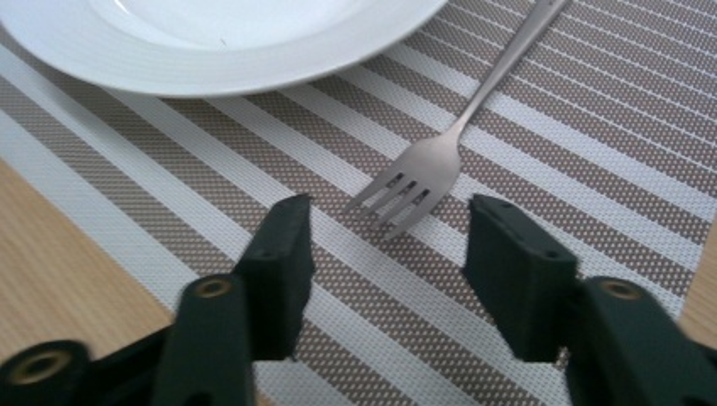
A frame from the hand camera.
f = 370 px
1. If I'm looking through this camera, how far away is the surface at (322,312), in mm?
About 125mm.
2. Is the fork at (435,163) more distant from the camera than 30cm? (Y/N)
N.
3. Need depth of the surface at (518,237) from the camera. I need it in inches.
About 2.9in.
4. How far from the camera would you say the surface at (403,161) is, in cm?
About 14.7cm.
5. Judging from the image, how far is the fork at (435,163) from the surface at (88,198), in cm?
About 13.8cm.
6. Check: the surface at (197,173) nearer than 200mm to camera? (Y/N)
Y.
